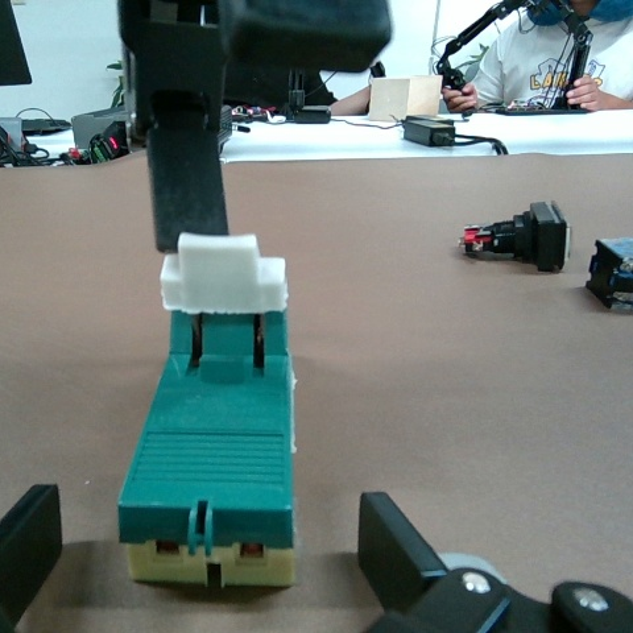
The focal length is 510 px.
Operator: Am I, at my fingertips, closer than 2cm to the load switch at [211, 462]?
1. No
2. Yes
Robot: 1. No
